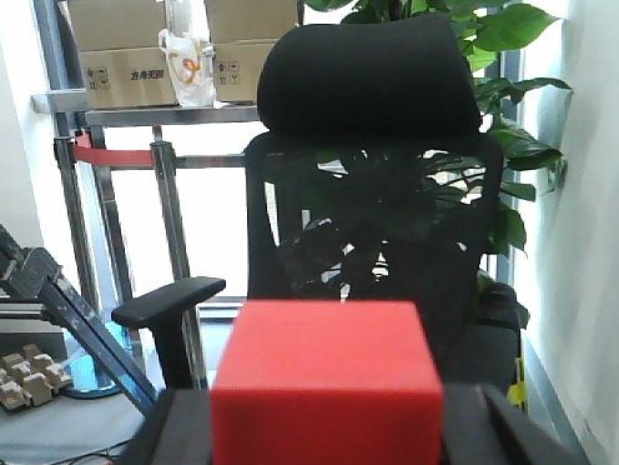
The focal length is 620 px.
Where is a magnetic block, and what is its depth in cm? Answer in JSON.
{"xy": [325, 430], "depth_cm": 7.9}
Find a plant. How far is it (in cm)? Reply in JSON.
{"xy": [514, 28], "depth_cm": 161.1}
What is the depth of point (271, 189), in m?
1.140
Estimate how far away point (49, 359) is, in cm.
217.0
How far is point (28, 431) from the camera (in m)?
1.896
